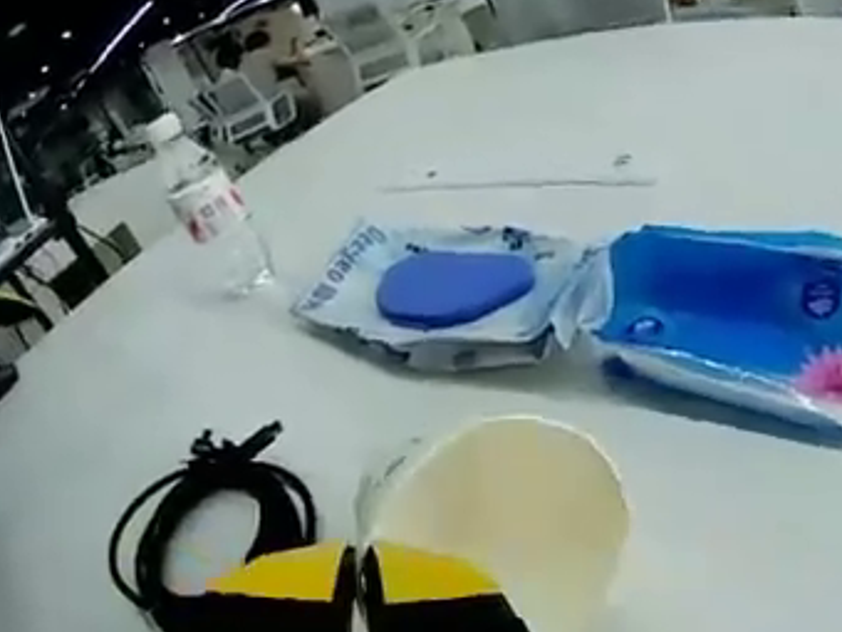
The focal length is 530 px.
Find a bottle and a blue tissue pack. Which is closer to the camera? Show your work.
Bottle: at (201, 199), depth: about 45.2 cm
Blue tissue pack: at (763, 323), depth: about 18.4 cm
Comparison: 18.4 < 45.2
Closer: blue tissue pack
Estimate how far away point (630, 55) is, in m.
0.64
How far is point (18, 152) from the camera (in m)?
0.83
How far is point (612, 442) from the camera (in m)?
0.21
